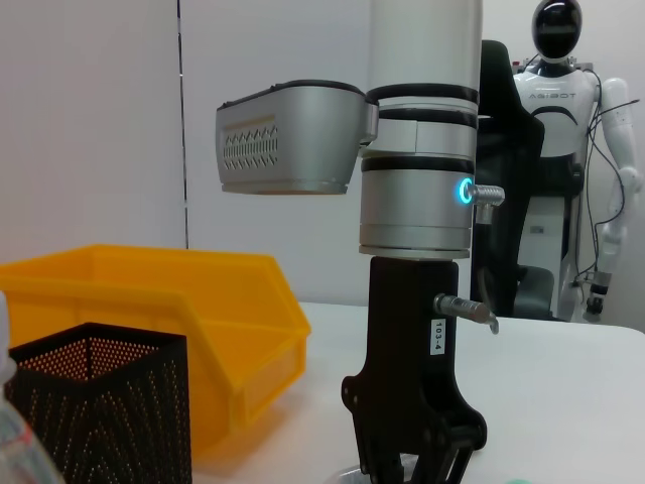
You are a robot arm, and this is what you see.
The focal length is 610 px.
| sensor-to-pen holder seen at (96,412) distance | 271mm |
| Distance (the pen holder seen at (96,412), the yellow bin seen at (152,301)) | 127mm |
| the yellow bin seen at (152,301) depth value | 393mm |
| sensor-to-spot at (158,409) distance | 308mm |
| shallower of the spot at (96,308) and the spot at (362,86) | the spot at (96,308) |
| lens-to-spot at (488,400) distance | 516mm |
